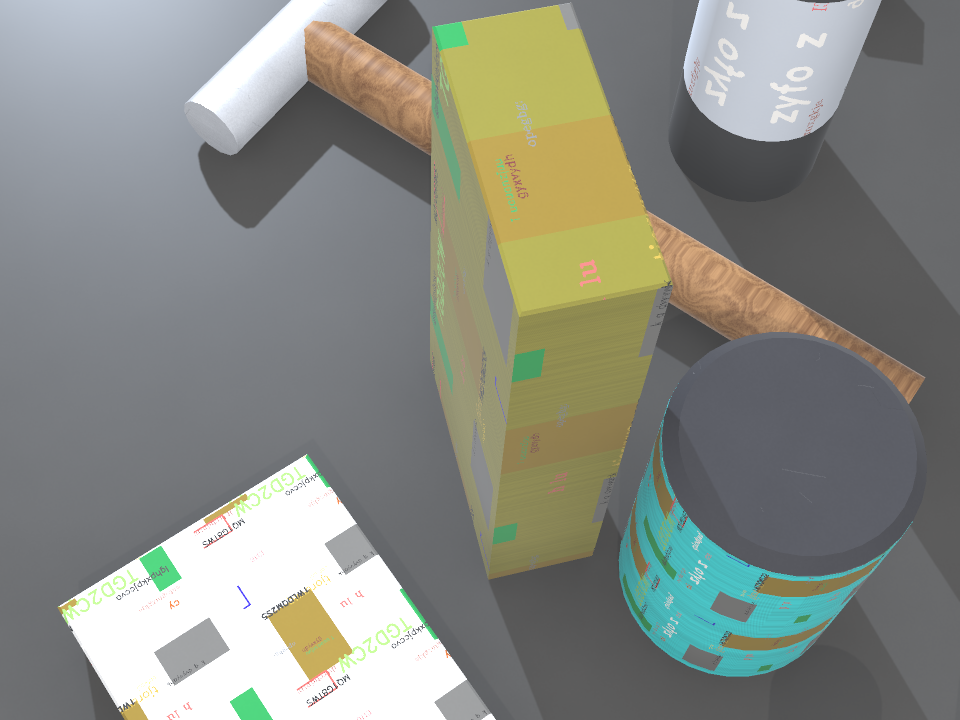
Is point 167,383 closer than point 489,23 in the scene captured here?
No

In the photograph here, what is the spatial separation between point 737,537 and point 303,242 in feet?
0.767

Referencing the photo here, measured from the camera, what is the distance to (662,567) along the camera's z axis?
43.5cm

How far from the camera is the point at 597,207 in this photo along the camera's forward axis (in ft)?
1.132

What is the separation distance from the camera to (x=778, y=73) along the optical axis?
50.0cm

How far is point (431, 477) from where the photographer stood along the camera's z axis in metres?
0.512

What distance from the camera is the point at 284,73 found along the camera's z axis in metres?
0.565

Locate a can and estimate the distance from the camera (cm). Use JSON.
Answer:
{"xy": [768, 501], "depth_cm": 39.3}

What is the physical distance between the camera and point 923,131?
0.589 meters

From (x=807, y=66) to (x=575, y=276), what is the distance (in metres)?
0.201

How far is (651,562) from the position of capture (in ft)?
1.452

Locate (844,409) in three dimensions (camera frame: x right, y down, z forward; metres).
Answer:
(0.102, 0.014, 0.407)

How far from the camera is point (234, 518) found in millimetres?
462

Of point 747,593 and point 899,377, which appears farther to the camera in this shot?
point 899,377

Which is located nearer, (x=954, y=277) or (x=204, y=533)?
(x=204, y=533)

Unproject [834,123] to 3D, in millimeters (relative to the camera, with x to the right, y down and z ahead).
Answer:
(144, -96, 589)

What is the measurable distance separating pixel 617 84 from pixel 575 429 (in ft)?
0.783

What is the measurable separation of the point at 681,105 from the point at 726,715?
0.228 metres
